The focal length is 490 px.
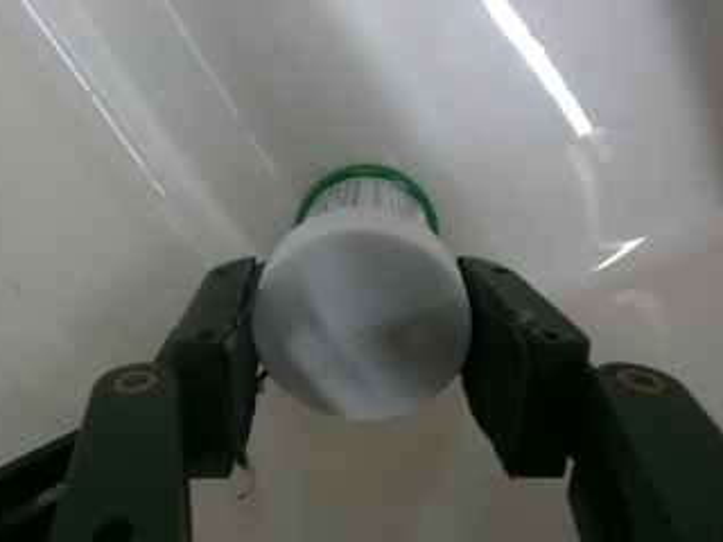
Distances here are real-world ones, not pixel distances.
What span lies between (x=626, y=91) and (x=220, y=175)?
10.4cm

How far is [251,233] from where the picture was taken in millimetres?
141

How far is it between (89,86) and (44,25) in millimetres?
17

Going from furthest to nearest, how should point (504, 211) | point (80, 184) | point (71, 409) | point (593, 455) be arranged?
point (504, 211), point (80, 184), point (71, 409), point (593, 455)

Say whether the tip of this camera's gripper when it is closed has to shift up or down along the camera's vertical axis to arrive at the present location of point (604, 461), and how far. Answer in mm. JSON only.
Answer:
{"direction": "down", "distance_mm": 18}

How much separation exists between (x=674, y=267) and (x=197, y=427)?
12.7 centimetres

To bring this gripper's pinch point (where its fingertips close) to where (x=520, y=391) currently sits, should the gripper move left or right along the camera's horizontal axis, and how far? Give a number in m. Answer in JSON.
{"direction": "right", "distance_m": 0.024}

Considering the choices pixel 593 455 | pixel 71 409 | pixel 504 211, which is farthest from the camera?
pixel 504 211

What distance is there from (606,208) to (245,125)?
0.098 meters

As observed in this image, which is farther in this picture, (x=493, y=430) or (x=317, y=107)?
(x=317, y=107)

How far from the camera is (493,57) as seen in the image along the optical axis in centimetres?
12.0

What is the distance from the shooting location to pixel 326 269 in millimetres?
77

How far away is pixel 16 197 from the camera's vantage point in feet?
0.319

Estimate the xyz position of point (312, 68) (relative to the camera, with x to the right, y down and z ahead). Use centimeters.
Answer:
(-1.2, -5.0, 12.1)

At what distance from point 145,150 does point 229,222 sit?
1.18 inches

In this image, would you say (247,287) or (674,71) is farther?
(674,71)

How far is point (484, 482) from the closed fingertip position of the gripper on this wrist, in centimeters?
5.0

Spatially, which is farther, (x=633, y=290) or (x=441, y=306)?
(x=633, y=290)

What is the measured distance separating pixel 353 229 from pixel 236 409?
33mm

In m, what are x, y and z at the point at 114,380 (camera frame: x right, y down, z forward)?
(-0.034, 0.015, 0.064)

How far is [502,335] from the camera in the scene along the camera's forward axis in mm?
78

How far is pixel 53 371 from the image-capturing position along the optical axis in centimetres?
9.0

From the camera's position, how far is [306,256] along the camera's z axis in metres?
0.077

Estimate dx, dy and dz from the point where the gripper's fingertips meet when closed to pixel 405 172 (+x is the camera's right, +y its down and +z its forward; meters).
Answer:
(0.013, -0.033, 0.020)

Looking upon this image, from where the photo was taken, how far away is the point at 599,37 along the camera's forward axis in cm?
11.8

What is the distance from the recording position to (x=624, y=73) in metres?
0.121

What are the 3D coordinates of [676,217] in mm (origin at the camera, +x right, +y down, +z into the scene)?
(82, -14, 136)
